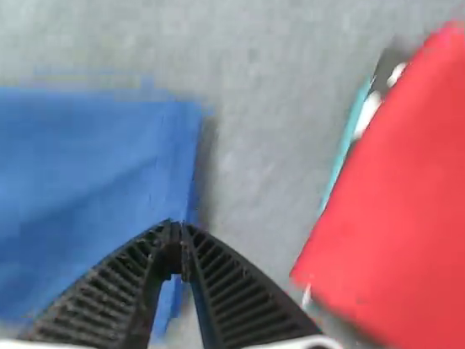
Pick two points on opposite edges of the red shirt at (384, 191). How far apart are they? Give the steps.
Physical size ≈ 14.4 cm
Opposite edges: (384, 51), (384, 342)
Apparent size = 342 - 51 = 291 px
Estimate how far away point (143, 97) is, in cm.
23.3
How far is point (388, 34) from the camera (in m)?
0.220
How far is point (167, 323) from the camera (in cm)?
25.2
